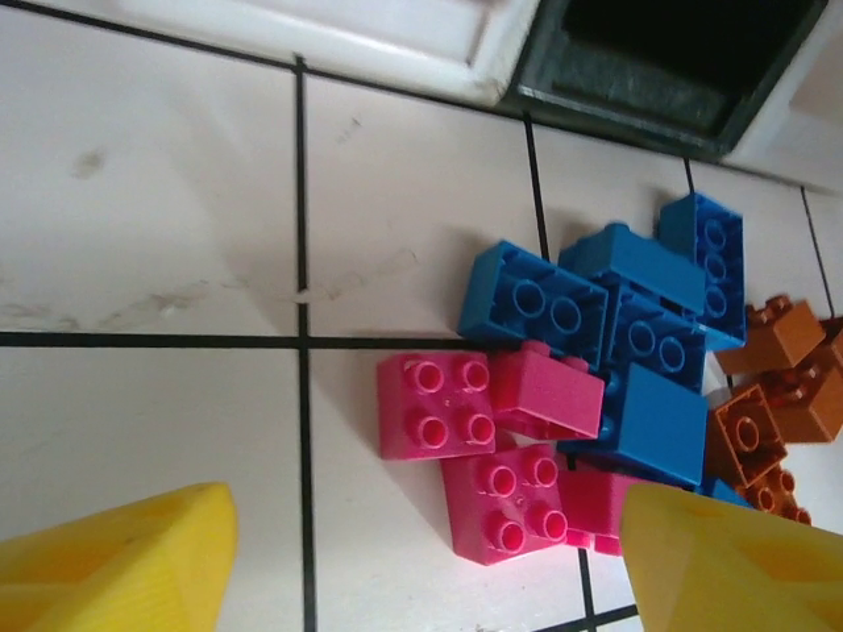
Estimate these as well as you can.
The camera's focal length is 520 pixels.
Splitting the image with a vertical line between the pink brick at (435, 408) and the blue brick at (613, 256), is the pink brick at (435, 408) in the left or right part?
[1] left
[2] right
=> 1
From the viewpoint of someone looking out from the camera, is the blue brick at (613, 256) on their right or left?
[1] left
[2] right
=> 2
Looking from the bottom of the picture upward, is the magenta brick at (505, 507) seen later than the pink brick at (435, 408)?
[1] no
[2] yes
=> 1
